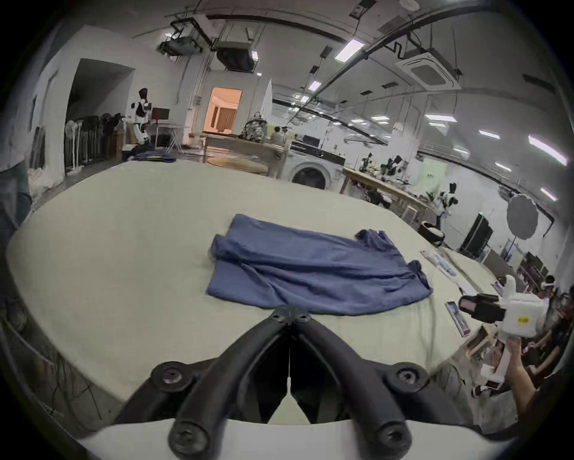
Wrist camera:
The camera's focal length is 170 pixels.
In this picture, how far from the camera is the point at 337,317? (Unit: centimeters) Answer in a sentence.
The point at 337,317 appears at a camera distance of 30.0 centimeters.

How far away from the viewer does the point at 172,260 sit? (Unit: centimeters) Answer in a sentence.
Measured from the camera, the point at 172,260 is 29.5 centimeters away.

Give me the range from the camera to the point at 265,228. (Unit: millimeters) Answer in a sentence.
The point at 265,228 appears at a camera distance of 498 millimeters.

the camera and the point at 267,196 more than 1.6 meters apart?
no

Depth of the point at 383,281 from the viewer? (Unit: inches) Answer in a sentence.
Seen from the camera, the point at 383,281 lies at a depth of 16.4 inches.

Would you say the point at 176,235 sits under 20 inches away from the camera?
yes

